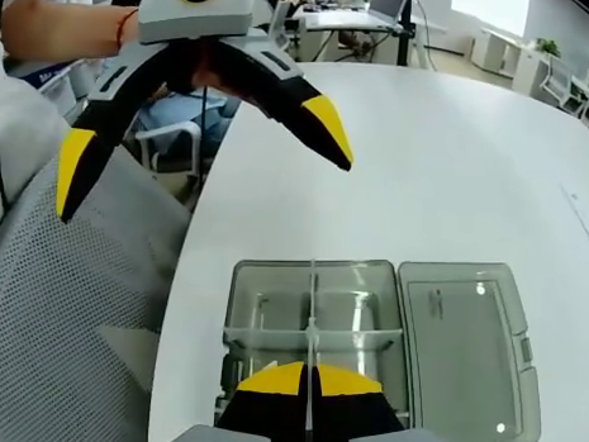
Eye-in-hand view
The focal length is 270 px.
Question: Where along the depth axis is the box located at [252, 317], counting from the camera in cm? Answer in JSON.
Answer: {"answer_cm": 20.6}

Question: Distance of point [503, 407] relative to the box located at [252, 317] in cm? Answer in JSON.
Answer: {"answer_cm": 21.6}

Question: Along the viewing direction, how far away is point [451, 355] in cm? Answer in JSON.
Answer: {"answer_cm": 14.7}

Question: Checking: how far is point [231, 310] from my camera right now in cm? Answer in JSON.
Answer: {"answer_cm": 16.6}

Question: distance from point [508, 146] to point [483, 203] in cm? Answer in JSON.
Answer: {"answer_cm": 20.4}

